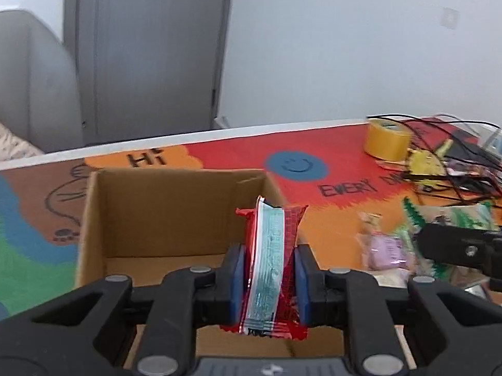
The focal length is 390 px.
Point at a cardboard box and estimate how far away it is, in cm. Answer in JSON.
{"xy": [150, 222], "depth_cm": 33.2}
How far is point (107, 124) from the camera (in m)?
1.96
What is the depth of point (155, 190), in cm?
31.9
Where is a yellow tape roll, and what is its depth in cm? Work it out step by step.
Pixel: (388, 139)
Edge pixels: (366, 136), (409, 145)
Apparent span = √((409 - 366)² + (145 - 136)²) = 44 px
Real span ≈ 7.7 cm
Distance from the camera = focal length · real span / apparent span = 390 · 7.7 / 44 = 68.2 cm
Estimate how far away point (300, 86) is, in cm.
154.7
